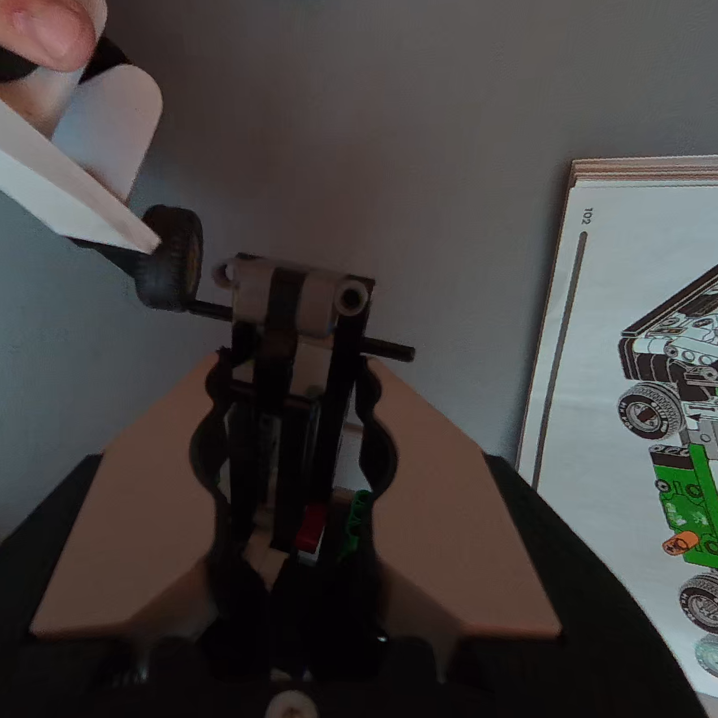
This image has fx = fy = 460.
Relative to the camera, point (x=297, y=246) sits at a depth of 20.7 cm.
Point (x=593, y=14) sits 17.7 cm from the camera.
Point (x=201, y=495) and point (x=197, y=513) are 0.4 cm apart.
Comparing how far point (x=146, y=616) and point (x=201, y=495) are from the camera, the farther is point (x=201, y=495).
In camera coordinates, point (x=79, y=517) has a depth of 7.0 cm.
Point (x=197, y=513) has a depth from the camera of 7.4 cm.
